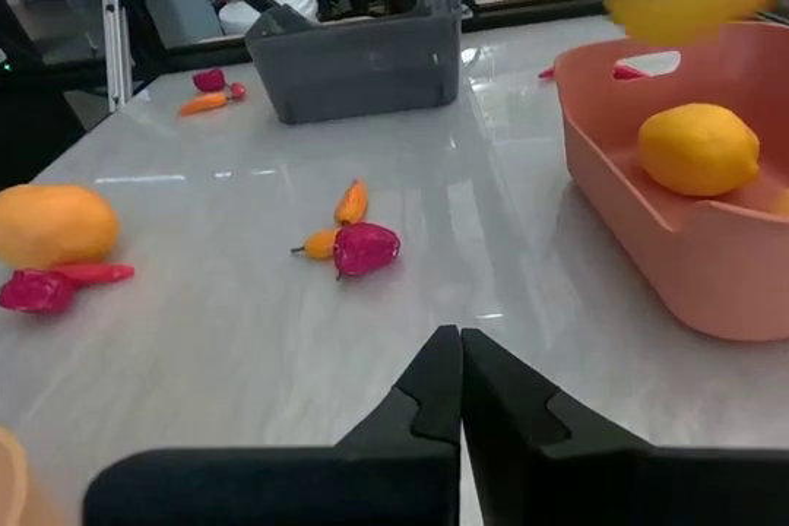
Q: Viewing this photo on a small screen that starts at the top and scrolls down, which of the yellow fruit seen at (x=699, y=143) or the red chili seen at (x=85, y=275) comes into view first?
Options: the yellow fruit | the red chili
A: the yellow fruit
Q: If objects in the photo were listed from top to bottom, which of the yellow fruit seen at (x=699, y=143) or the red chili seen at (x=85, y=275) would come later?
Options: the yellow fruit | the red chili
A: the red chili
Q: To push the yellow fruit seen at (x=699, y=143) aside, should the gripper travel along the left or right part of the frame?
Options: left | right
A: right
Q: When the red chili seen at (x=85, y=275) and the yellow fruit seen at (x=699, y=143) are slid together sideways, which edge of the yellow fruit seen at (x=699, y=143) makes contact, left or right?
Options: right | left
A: left
